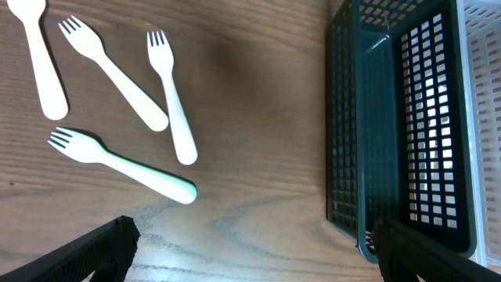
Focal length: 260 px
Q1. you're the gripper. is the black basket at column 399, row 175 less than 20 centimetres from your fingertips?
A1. no

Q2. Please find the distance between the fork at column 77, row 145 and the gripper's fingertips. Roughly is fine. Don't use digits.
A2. twenty-four centimetres

